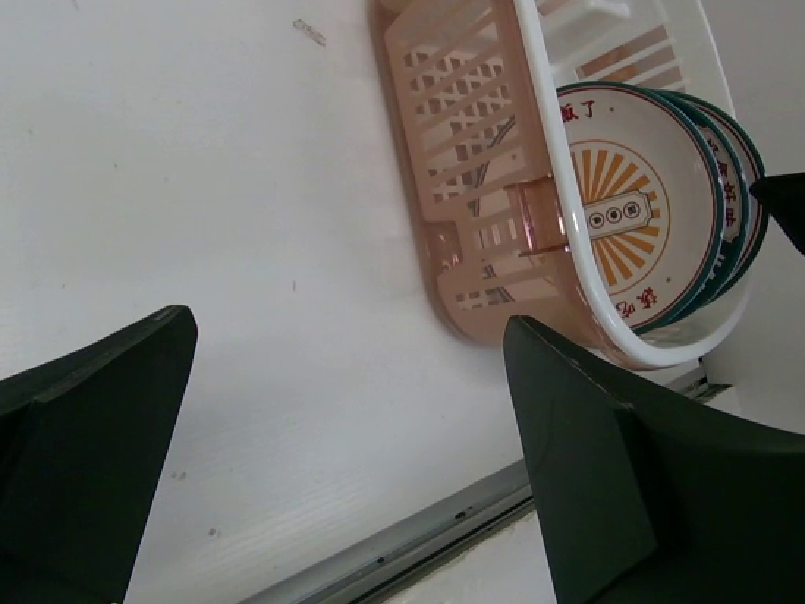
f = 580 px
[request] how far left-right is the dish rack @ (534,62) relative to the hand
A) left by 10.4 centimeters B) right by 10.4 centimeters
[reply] B)
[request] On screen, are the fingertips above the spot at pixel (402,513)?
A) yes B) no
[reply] A)
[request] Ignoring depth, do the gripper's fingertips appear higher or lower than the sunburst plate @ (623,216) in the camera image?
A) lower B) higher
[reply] A)
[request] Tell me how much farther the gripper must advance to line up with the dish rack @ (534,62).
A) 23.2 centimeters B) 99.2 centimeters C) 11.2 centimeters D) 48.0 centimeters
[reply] A)
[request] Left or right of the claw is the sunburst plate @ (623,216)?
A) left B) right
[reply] B)
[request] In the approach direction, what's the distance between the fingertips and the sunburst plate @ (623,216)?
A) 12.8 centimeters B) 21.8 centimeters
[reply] B)
